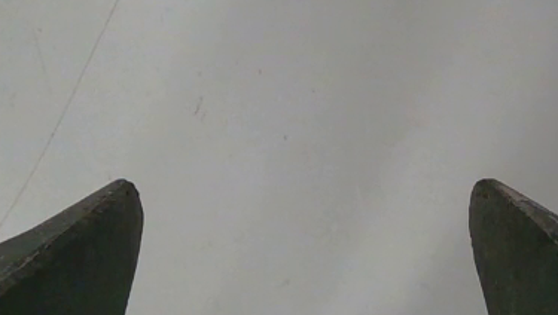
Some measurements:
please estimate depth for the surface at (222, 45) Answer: Around 35.0 cm.
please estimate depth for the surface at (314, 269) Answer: Around 34.7 cm.
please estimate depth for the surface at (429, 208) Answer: Around 33.9 cm.
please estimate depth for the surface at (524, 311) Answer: Around 11.2 cm.
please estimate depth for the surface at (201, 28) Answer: Around 35.1 cm.
